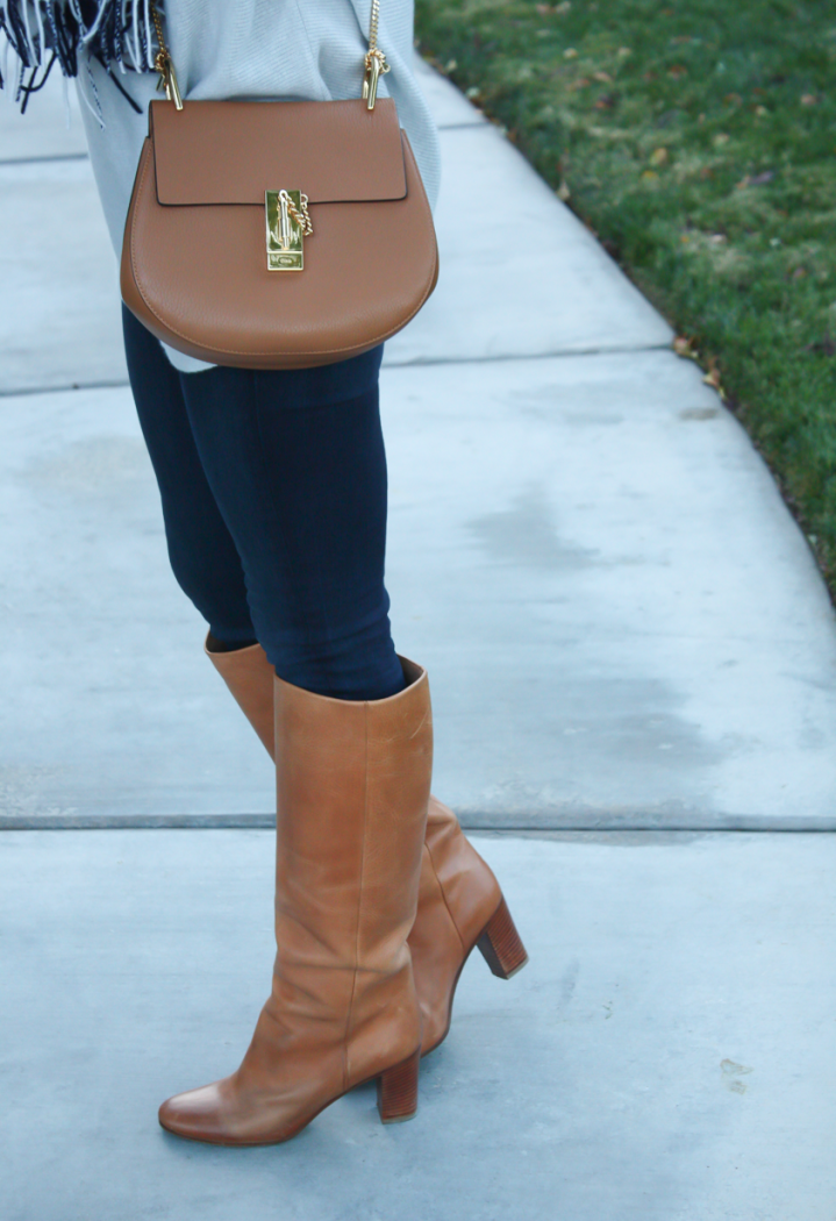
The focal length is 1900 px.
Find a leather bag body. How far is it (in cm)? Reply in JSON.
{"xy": [228, 233], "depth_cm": 144.8}
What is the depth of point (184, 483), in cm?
170.9
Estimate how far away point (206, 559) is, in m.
1.74
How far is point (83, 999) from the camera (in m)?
1.91
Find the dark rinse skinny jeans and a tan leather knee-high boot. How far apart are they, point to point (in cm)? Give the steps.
Dark rinse skinny jeans: pixel (277, 511), depth ≈ 151.6 cm
Tan leather knee-high boot: pixel (336, 920), depth ≈ 165.1 cm
Gap in the image plane ≈ 35.0 cm
Depth gap = 165.1 - 151.6 = 13.5 cm
Straight-line distance = √(gap in the image plane² + depth gap²) = √(35.0² + 13.5²) = 37.5 cm
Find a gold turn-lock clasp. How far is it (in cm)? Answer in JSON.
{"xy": [287, 229], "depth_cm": 143.9}
